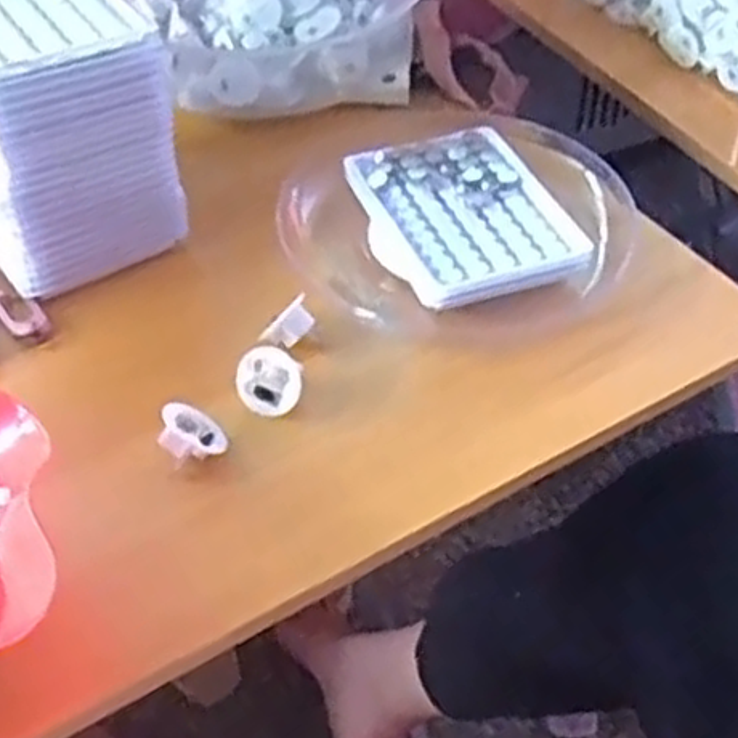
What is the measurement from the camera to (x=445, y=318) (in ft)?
1.83

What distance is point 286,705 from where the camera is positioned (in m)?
1.02

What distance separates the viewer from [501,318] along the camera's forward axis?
0.56 m

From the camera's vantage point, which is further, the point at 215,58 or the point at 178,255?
the point at 215,58

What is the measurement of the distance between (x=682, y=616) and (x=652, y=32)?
0.48m

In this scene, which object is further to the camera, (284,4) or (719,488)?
(284,4)

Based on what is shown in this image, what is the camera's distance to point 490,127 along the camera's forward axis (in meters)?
0.64

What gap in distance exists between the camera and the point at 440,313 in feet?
1.83

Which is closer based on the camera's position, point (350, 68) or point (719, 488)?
point (719, 488)

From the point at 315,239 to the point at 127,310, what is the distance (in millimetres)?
109

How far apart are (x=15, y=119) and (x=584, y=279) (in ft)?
0.98

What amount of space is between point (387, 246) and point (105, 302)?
0.16 m

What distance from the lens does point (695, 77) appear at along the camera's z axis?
2.633ft

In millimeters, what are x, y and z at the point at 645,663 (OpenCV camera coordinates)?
(157, 167, 581)

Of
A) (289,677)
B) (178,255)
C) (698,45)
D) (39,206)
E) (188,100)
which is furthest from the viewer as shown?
(289,677)

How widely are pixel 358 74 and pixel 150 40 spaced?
0.19 metres

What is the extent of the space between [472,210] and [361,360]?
0.375 feet

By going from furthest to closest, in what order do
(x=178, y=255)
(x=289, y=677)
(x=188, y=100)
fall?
(x=289, y=677), (x=188, y=100), (x=178, y=255)

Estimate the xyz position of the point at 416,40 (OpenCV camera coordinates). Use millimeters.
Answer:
(32, -222, 715)

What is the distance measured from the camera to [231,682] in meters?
1.00

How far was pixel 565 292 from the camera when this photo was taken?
22.55 inches

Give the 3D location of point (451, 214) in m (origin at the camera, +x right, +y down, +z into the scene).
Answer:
(0.046, -0.086, 0.584)

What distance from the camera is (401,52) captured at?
0.71 m
